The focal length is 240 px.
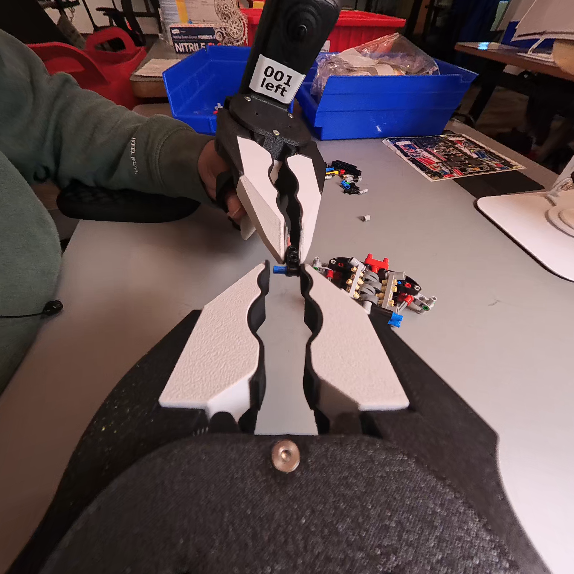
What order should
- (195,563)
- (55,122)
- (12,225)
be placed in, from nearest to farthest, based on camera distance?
1. (195,563)
2. (12,225)
3. (55,122)

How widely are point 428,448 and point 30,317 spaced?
0.299 m

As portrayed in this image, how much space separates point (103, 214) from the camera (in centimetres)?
30.3

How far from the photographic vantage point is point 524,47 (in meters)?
1.503

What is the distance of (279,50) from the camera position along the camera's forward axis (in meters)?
0.175

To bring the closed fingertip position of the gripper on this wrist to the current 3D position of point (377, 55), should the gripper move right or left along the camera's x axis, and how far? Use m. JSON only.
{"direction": "right", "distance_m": 0.190}

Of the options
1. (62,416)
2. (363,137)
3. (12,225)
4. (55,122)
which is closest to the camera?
(62,416)

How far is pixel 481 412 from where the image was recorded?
18.0cm

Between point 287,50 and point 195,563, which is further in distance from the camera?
point 287,50

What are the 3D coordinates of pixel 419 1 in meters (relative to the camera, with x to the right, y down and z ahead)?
(1.258, -2.711, 2.291)

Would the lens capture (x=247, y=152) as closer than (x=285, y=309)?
Yes

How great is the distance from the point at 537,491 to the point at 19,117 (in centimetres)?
55.6

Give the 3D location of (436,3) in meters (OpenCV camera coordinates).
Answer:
(1.544, -2.940, 2.494)

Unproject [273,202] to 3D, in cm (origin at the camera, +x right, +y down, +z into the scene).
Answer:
(-0.9, -5.6, 16.0)

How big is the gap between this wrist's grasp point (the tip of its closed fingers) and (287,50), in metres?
0.159

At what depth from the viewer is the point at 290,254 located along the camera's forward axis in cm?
15.0

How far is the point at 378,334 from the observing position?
0.279 ft

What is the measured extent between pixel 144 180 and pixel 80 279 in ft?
0.443

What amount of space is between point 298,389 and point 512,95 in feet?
13.911

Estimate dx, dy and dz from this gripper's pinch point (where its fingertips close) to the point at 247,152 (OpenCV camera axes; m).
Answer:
(-0.029, -0.083, 0.022)

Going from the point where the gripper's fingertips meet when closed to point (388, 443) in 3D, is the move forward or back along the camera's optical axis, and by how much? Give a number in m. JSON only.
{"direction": "back", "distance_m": 0.101}

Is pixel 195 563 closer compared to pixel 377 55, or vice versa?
pixel 195 563

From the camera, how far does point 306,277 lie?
121 millimetres

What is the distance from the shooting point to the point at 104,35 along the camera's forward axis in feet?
2.862

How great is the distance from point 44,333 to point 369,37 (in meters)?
0.938

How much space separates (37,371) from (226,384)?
0.221 meters

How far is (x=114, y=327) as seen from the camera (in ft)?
0.709
